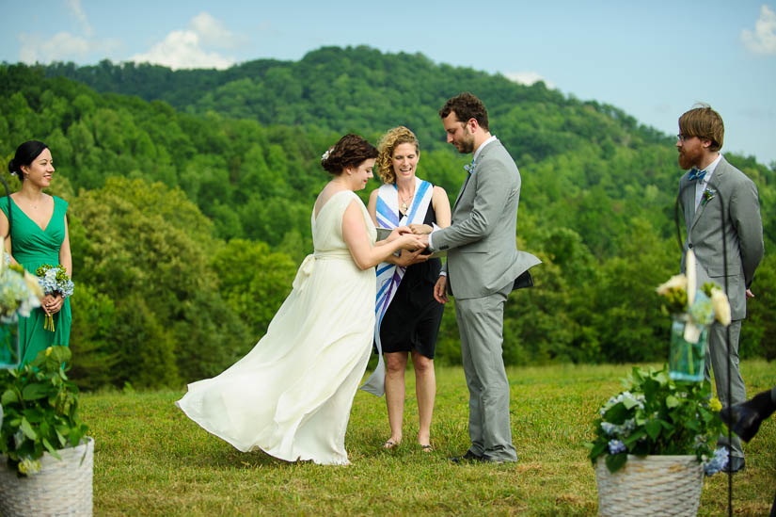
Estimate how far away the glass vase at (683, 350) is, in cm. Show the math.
Edges: (683, 317), (677, 381)
Actual size ≈ 34.3 cm
Size in pixels = sqrt((683 - 677)^2 + (381 - 317)^2) = 64 px
Focal length ≈ 770 px
Depth = focal length * actual size / size in pixels = 770 * 34.3 / 64 = 412.7 cm
